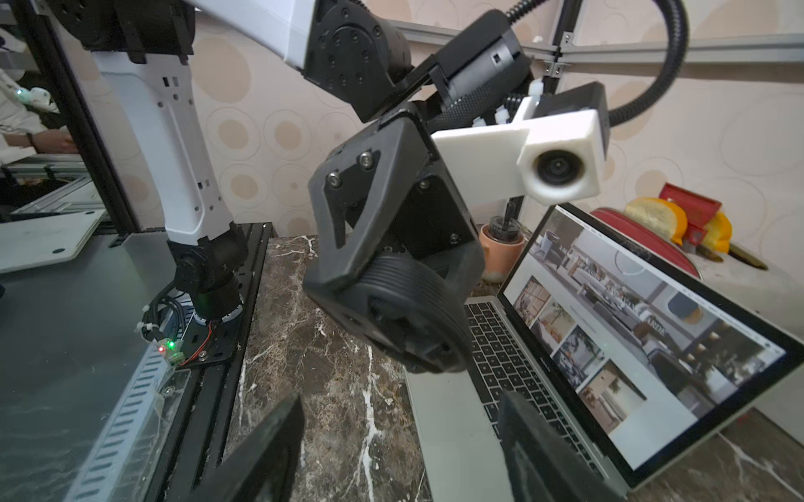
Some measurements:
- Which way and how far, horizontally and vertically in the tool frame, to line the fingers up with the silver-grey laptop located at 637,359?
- It's 26.4 centimeters right and 15.6 centimeters down in the gripper's frame.
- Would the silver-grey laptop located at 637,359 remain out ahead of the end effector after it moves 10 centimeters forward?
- Yes
